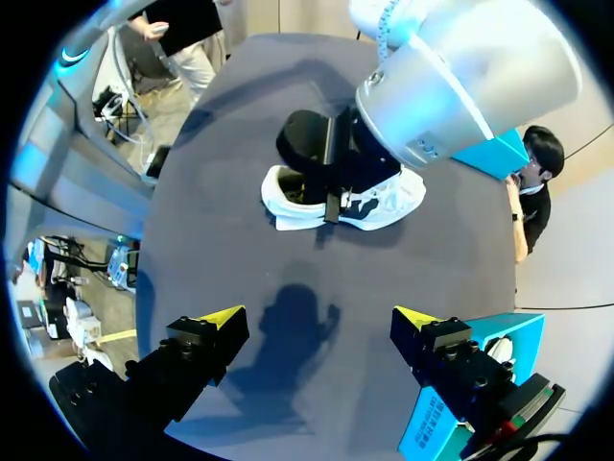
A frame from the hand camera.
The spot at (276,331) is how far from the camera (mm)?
The camera sees the spot at (276,331) at a depth of 314 mm.
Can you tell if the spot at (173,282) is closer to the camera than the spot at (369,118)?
No.
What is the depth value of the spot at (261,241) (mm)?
The spot at (261,241) sits 343 mm from the camera.
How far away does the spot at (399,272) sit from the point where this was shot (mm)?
The distance between the lens and the spot at (399,272) is 351 mm.
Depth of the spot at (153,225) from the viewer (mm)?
The distance from the camera to the spot at (153,225) comes out to 328 mm.
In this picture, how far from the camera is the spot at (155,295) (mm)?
Measured from the camera, the spot at (155,295) is 300 mm away.
